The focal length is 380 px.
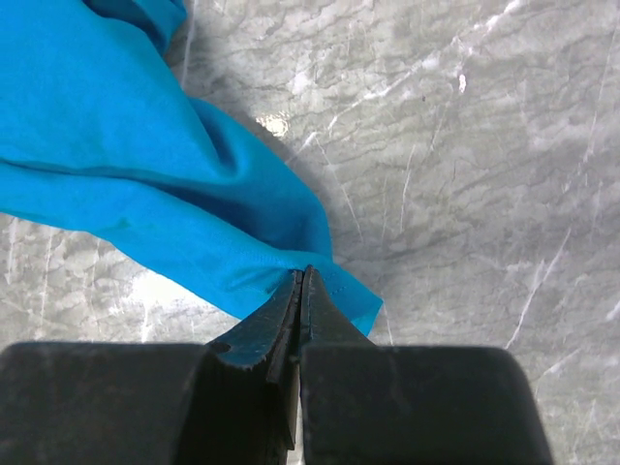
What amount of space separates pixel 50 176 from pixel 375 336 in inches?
8.39

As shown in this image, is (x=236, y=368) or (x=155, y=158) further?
(x=155, y=158)

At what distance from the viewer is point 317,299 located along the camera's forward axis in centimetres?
10.6

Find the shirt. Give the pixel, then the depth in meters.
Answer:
(116, 145), 0.201 meters

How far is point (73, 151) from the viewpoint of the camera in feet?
0.685

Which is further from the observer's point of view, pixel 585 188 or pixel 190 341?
pixel 190 341

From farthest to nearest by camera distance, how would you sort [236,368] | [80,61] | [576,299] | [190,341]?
[190,341], [576,299], [80,61], [236,368]

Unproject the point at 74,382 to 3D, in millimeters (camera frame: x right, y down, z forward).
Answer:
(-21, 13, 32)

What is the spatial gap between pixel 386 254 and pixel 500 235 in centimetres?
6.4

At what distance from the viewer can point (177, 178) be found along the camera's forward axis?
0.203m

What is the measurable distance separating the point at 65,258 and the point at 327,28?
0.225m

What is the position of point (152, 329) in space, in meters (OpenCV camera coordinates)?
(-0.112, 0.067, 0.257)

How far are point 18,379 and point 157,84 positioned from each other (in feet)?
0.611

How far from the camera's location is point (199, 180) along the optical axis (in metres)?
0.201

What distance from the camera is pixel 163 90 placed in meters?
0.189

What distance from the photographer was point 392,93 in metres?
0.207

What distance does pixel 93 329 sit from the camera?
265mm

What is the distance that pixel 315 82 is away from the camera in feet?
0.695
